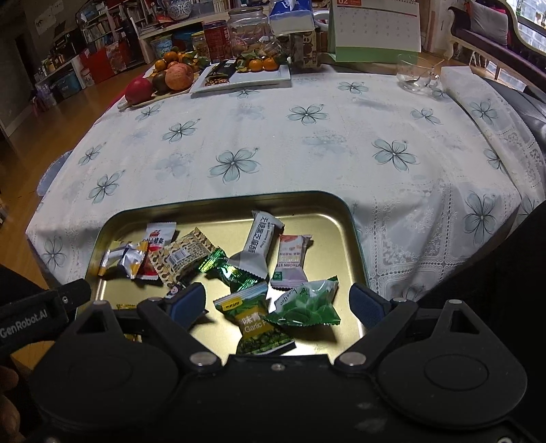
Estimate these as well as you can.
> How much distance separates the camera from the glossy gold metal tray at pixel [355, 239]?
Its depth is about 24.3 cm.
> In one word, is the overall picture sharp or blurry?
Sharp
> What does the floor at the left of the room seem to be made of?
The floor seems to be made of wood.
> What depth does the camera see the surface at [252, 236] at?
I'd estimate 26.1 cm.
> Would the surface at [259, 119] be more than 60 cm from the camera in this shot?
no
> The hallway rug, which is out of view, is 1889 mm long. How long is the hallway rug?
1889 mm
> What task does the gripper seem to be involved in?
It seems to be picking up or sorting small wrapped packets.
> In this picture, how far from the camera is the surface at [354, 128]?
I'd say 41.0 cm.
